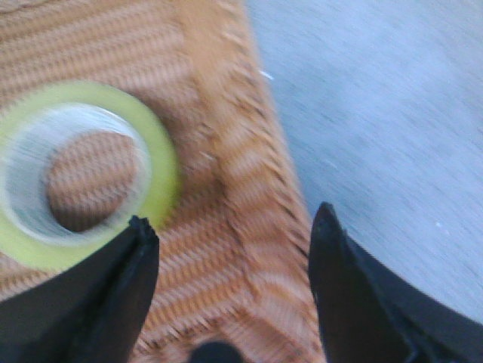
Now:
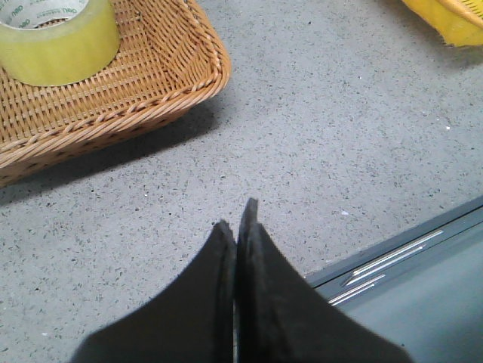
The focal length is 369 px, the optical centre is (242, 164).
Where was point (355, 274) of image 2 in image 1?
out of view
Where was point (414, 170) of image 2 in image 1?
out of view
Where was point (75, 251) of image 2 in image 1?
out of view
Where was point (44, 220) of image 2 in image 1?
out of view
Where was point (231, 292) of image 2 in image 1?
on the gripper
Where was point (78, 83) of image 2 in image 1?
hidden
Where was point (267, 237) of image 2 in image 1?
on the gripper
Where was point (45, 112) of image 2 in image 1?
hidden
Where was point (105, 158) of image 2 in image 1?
out of view
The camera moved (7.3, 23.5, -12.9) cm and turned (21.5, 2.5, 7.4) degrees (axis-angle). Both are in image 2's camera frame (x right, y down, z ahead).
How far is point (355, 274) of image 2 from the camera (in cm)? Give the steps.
Match in image 1: out of view, so can't triangulate
Depth ≈ 28.9 cm
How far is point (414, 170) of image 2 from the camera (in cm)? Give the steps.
Match in image 1: out of view, so can't triangulate
Depth ≈ 31.8 cm
